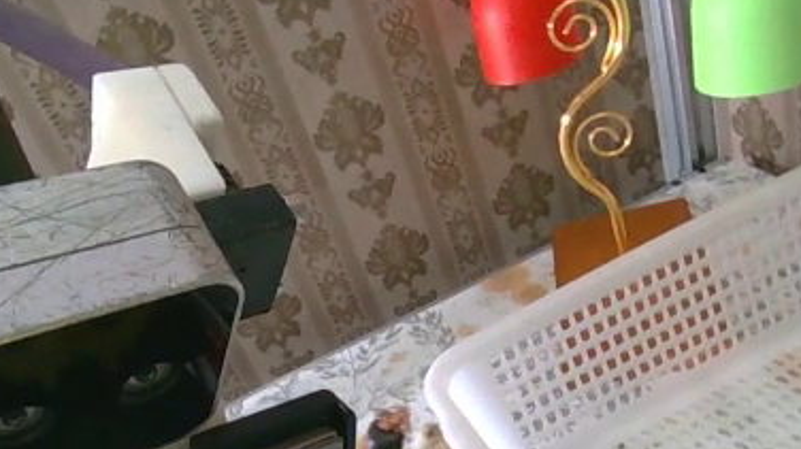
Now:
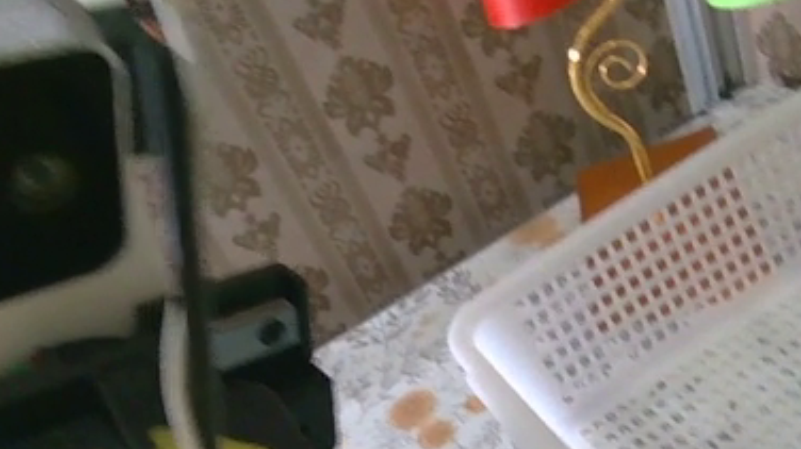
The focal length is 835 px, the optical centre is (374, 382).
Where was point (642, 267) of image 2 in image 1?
[613, 331]
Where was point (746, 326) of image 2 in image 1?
[706, 397]
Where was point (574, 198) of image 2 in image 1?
[548, 252]
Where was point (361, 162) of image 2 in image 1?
[345, 196]
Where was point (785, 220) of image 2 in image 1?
[749, 298]
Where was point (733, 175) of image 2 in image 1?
[706, 254]
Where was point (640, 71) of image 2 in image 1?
[625, 142]
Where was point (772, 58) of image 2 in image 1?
[745, 138]
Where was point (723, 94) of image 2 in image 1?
[696, 166]
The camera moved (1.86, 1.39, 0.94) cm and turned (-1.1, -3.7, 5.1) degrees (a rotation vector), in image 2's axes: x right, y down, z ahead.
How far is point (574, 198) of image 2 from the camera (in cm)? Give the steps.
In image 1: (548, 252)
Lens distortion: small
With the camera's turn undone = (548, 252) rotated by (1.1, 3.7, -5.1) degrees = (592, 216)
Parallax in x = 592 - 574 = 18 px
Pixels from centre = 592 - 374 = 218 px
Depth = (focal length · move right - pixels from centre · move ahead) / parallax = (835 · 1.86 - 218 · 0.94) / 18 = (1553.1 - 204.92) / 18 = 1348.18 / 18 = 74.9 cm
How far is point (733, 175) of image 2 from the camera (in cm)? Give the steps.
In image 1: (706, 254)
Lens distortion: small
With the camera's turn undone = (706, 254) rotated by (1.1, 3.7, -5.1) degrees = (757, 201)
Parallax in y = 201 - 175 = 26 px
Pixels from centre = 201 - 382 = -181 px
Depth = (focal length · move down - pixels from centre · move ahead) / parallax = (835 · 1.39 - (-181) · 0.94) / 26 = (1160.65 - (-170.14)) / 26 = 1330.79 / 26 = 51.2 cm
